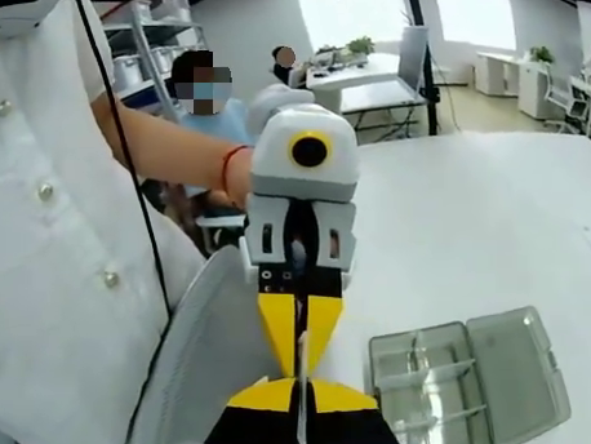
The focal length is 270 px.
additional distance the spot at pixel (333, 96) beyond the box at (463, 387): 194.2 cm.
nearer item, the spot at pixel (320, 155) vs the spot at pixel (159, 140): The spot at pixel (320, 155).
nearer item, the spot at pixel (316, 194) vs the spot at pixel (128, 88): The spot at pixel (316, 194).
